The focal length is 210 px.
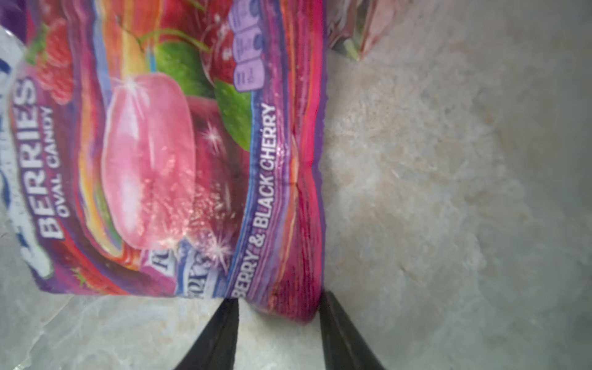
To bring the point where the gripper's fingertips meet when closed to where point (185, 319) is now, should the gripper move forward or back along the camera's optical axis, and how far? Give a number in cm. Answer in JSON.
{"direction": "forward", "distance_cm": 1.8}

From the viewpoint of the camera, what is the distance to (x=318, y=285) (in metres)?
0.09

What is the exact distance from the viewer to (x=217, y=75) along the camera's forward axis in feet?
0.22

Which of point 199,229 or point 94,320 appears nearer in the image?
point 199,229

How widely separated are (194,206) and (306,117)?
49mm

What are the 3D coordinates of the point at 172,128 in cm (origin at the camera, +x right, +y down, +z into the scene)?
(-3.5, -1.7, 6.7)

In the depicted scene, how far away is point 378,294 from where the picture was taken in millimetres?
93

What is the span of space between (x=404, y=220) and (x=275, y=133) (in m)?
0.07

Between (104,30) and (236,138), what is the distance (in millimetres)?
51

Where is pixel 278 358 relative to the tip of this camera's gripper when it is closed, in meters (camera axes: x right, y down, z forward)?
(0.000, 0.031, 0.010)

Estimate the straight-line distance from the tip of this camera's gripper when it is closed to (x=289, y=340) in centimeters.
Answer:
2.3

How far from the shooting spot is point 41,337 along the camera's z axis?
134 millimetres

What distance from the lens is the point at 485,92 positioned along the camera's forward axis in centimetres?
8.0

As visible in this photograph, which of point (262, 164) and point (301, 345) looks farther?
point (301, 345)

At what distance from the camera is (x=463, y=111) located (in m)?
0.08

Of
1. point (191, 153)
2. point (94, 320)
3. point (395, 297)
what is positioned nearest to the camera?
point (191, 153)

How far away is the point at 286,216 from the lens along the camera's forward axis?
0.07m

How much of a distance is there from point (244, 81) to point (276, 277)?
64 mm

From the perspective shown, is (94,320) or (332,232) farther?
(94,320)

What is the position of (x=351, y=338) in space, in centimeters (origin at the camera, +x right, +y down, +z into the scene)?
(2.3, 4.6, 6.6)

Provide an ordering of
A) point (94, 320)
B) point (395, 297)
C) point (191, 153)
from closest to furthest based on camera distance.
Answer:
point (191, 153) < point (395, 297) < point (94, 320)

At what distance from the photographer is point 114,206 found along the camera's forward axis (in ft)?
0.23

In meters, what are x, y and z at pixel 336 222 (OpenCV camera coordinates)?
(0.025, 0.016, 0.094)

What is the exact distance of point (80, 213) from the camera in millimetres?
71

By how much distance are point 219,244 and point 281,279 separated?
1.00 inches

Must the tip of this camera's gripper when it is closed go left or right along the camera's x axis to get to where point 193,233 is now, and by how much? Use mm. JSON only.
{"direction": "left", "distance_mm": 28}

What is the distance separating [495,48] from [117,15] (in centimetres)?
13.3
